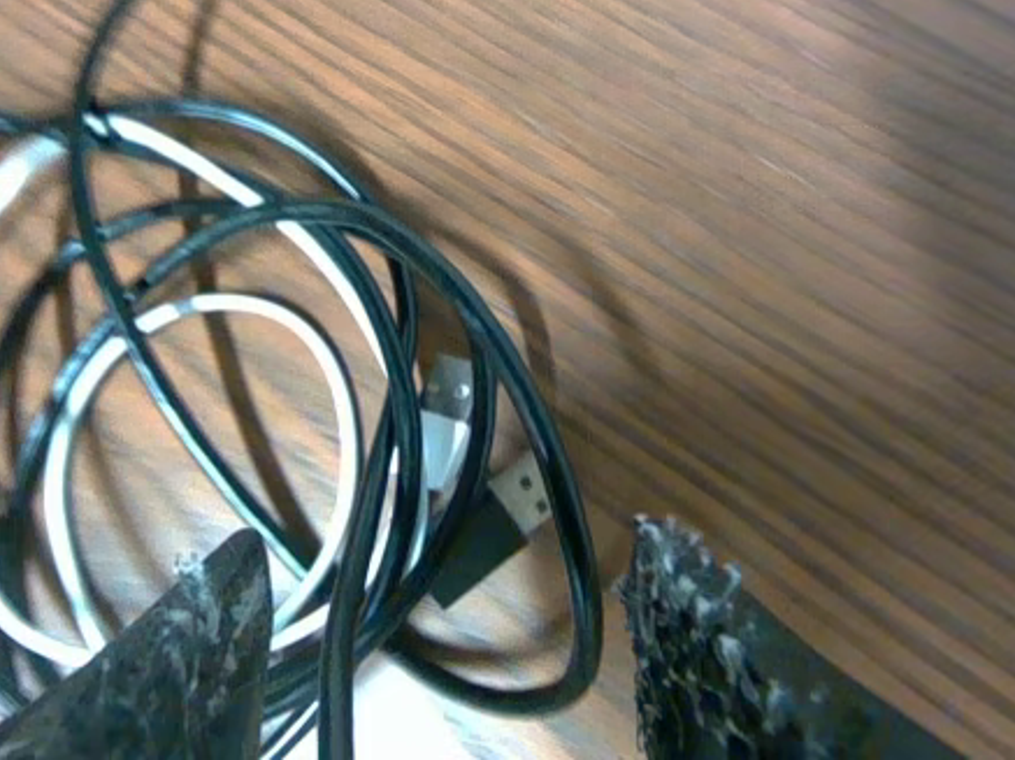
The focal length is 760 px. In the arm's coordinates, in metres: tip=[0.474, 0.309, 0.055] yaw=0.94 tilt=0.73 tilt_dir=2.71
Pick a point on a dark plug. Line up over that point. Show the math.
Dark plug: at (502, 514)
Going straight down, the gripper lands at: (489, 593)
Error right in the image ~ 0.004 m
Error up in the image ~ 0.015 m
Image right, in the arm's axes = (cos(yaw), sin(yaw)) = (cos(0.94), sin(0.94)) = (0.590, 0.808)
Image up, in the arm's axes = (-sin(yaw), cos(yaw)) = (-0.808, 0.590)
Move = error right * image right + error up * image up = 0.004 * (0.590, 0.808) + 0.015 * (-0.808, 0.590) = (-0.010, 0.012) m
Goal = tip + move = (0.474, 0.309) + (-0.010, 0.012) = (0.464, 0.321) m
Distance to move = sqrt((-0.010)**2 + 0.012**2) = 0.016 m
Lined up before the move (within 0.02 m)? 0.016 < 0.02, so yes
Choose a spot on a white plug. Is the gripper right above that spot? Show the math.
White plug: at (444, 421)
Going straight down, the gripper lands at: (489, 593)
Error right in the image ~ -0.008 m
Error up in the image ~ 0.034 m
Image right, in the arm's axes = (cos(yaw), sin(yaw)) = (cos(0.94), sin(0.94)) = (0.590, 0.808)
Image up, in the arm's axes = (-sin(yaw), cos(yaw)) = (-0.808, 0.590)
Move = error right * image right + error up * image up = -0.008 * (0.590, 0.808) + 0.034 * (-0.808, 0.590) = (-0.032, 0.014) m
Goal = tip + move = (0.474, 0.309) + (-0.032, 0.014) = (0.442, 0.323) m
Distance to move = sqrt((-0.032)**2 + 0.014**2) = 0.035 m
Lined up (within 0.02 m)? 0.035 >= 0.02, so no
